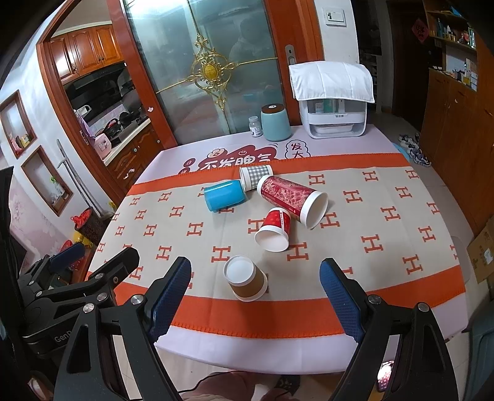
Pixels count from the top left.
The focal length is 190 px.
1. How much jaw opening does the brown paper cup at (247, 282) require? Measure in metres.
about 0.059 m
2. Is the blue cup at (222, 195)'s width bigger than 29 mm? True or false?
true
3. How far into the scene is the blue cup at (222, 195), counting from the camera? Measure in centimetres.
about 50.7 cm
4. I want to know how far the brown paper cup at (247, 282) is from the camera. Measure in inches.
about 12.1 in
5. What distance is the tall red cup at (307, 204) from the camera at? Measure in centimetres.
about 38.6 cm
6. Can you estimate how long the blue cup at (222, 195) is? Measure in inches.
about 4.2 in
